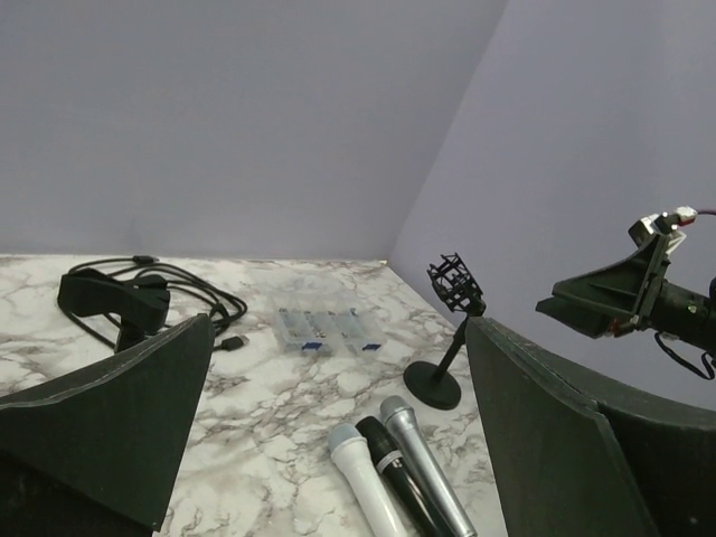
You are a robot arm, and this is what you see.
Operator: What is the depth value of pixel (418, 483)?
Robot: 21.5 inches.
Operator: How far back from the lens is pixel (198, 339)?
Robot: 5.4 inches.
Operator: farther from camera: pixel (632, 499) than pixel (623, 235)? (Y/N)
Robot: N.
Operator: am i right that pixel (110, 134) is further from camera than pixel (640, 116)
(Y/N)
Robot: N.
Operator: Distance of pixel (681, 420) from the lens?
Robot: 2.4 inches.
